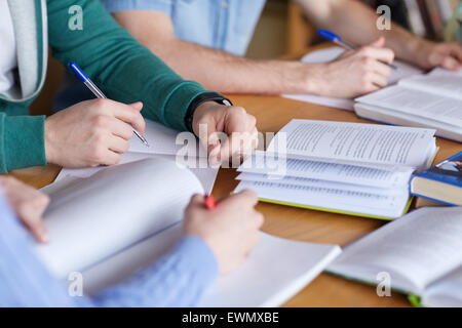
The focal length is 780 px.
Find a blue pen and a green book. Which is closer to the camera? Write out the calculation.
Blue pen: pixel (98, 91), depth ≈ 93.1 cm
Green book: pixel (340, 167), depth ≈ 81.8 cm
Compare the depths: 81.8 < 93.1
Closer to the camera: green book
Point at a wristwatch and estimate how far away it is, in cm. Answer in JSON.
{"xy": [200, 101], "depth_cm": 95.2}
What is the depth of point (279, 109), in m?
1.08
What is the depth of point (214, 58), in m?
1.16
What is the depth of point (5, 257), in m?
0.62
